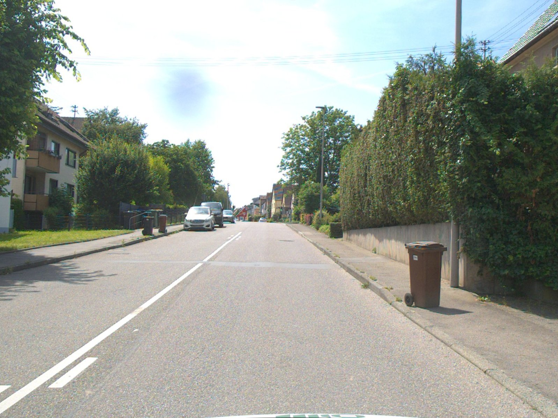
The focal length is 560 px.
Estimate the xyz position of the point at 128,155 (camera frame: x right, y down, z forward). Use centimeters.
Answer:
(-1004, -341, 3786)

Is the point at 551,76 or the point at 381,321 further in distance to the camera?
the point at 551,76

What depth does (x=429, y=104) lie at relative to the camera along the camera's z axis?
10.8 metres

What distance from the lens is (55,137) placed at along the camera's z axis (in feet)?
136

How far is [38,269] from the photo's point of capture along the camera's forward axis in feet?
44.9

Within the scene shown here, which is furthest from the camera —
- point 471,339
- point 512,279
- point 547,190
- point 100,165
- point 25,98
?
point 100,165

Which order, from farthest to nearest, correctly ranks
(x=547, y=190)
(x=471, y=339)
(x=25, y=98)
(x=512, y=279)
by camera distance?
(x=25, y=98)
(x=512, y=279)
(x=547, y=190)
(x=471, y=339)

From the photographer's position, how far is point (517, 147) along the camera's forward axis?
9.88 m

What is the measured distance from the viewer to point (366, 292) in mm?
10585

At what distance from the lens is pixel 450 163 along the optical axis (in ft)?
32.1

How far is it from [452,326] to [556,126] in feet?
13.9

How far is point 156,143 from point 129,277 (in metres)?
65.5

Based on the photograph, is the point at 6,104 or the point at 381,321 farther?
the point at 6,104

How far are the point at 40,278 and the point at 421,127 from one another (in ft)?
27.2

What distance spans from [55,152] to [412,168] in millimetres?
35519

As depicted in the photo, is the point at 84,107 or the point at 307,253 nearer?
the point at 307,253

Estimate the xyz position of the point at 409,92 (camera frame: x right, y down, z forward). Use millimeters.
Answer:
(2812, -2390, 12077)

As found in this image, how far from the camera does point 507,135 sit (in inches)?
396

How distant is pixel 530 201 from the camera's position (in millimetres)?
9805

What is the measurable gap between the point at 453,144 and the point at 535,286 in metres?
2.76

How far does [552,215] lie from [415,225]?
4.10m

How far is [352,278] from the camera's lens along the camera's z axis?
12714mm

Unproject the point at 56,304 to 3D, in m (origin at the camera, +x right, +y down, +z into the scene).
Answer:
(-3.36, 1.38, 8.59)
